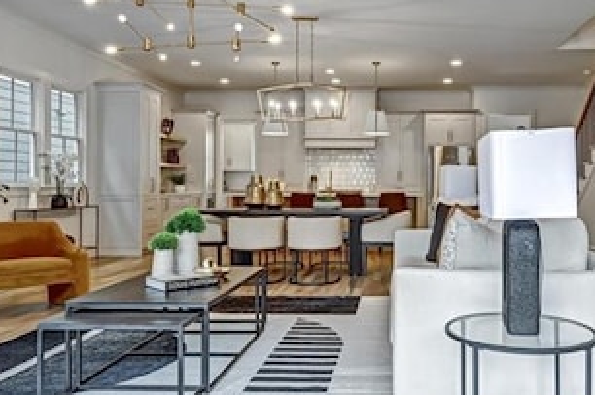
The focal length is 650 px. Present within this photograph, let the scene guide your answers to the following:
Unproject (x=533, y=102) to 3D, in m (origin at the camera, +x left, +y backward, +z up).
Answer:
(-4.29, -11.27, 1.73)

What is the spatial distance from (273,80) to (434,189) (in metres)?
3.32

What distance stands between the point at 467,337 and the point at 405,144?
9.54m

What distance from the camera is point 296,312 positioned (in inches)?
206

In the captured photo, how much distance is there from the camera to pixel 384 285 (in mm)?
6511

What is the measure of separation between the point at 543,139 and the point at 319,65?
25.9 ft

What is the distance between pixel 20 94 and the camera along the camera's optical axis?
7.95 m

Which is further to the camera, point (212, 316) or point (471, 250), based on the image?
point (212, 316)

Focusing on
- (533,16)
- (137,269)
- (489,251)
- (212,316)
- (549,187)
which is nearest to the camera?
(549,187)

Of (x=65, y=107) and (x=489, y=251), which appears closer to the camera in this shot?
(x=489, y=251)

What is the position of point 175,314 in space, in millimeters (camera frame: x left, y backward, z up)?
(586, -3354, -577)

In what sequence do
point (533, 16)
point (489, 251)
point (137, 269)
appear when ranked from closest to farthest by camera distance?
point (489, 251) < point (533, 16) < point (137, 269)

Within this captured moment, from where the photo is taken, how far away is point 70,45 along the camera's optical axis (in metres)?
8.71

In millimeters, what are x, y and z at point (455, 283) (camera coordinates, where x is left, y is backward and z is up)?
(-657, -2620, -352)

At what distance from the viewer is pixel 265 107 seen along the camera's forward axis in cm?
701

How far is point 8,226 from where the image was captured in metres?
5.54

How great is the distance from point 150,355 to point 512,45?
6244mm

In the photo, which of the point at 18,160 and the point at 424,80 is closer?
the point at 18,160

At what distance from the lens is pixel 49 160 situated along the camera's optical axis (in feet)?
27.4

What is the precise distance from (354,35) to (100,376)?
539 centimetres

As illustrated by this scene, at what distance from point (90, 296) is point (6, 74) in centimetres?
516

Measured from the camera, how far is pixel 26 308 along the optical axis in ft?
18.5

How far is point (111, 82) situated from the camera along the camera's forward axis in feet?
30.7
